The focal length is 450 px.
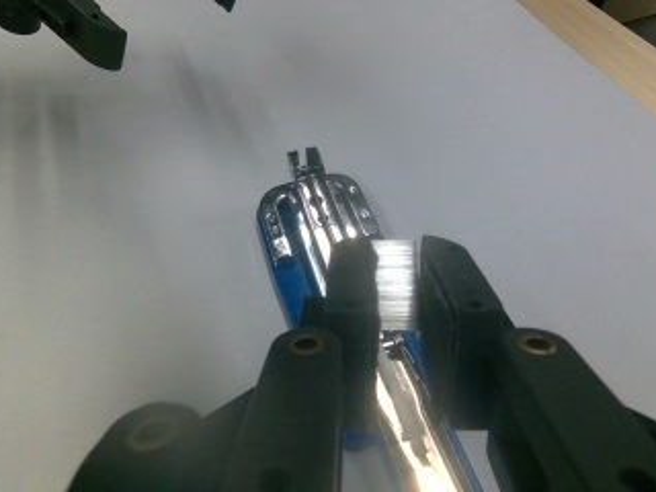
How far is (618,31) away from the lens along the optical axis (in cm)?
38.4

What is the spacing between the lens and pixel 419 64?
33.0 cm

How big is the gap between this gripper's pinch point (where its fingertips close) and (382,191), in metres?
0.147

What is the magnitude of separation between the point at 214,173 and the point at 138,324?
0.101 metres

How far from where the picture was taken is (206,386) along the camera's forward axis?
19.0 cm

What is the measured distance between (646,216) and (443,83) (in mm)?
159

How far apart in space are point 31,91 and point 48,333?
0.204 m

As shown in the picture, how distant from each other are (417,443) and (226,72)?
288 millimetres

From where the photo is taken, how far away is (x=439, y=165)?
26.4 centimetres

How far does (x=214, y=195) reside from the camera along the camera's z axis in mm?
257

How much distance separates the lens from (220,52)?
0.348 meters

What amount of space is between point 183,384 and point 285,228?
0.271 feet

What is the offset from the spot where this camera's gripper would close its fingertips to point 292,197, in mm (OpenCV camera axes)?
(-33, -30, 108)

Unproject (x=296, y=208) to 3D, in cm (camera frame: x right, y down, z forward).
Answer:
(-1.5, -1.8, 21.5)

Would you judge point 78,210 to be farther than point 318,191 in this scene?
Yes

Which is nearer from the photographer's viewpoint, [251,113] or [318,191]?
[318,191]

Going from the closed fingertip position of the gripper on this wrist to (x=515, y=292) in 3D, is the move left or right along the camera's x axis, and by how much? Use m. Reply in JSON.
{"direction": "right", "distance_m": 0.075}

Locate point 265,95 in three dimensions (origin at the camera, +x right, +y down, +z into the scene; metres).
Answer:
(-0.043, -0.105, 0.313)

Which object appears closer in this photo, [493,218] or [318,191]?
[318,191]

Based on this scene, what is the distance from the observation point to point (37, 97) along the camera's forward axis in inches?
12.56

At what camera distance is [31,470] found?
174 mm

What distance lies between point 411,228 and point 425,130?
8.3 cm

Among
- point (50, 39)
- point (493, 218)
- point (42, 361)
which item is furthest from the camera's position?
point (50, 39)

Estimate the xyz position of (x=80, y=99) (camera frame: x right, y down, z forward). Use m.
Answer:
(-0.170, -0.101, 0.316)

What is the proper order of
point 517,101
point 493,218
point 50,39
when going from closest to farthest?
point 493,218
point 517,101
point 50,39

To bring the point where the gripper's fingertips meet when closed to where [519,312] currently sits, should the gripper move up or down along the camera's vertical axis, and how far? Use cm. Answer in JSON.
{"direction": "down", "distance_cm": 2.5}

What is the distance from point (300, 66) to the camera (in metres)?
0.332
